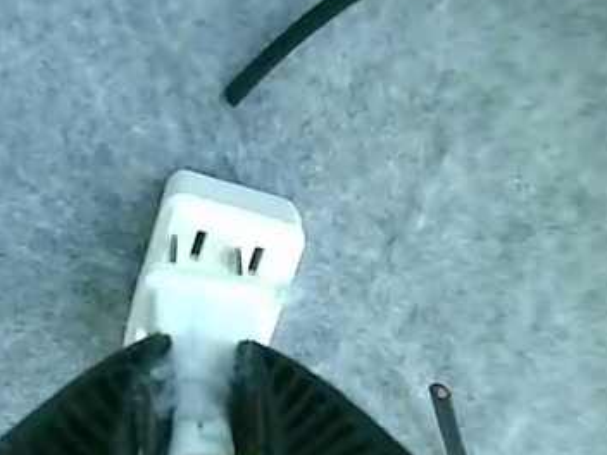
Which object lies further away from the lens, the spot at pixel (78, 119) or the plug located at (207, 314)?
the spot at pixel (78, 119)
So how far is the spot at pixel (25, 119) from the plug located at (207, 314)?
0.063 meters
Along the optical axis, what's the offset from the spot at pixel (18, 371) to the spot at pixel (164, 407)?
-0.057 meters
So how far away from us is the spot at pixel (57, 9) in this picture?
0.155 meters
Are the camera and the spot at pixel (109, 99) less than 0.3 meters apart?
yes
